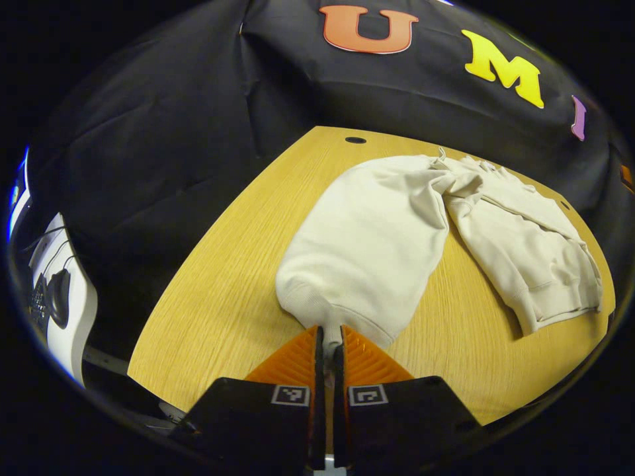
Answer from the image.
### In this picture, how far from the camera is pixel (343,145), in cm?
Its depth is about 42.1 cm.

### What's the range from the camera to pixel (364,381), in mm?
Approximately 72 mm.

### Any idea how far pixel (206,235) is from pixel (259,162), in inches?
Around 22.3 in, point to point.

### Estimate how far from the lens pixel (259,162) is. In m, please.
Close to 0.692 m.

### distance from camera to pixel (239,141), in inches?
Estimated at 22.9 in.

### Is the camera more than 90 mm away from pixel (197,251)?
Yes

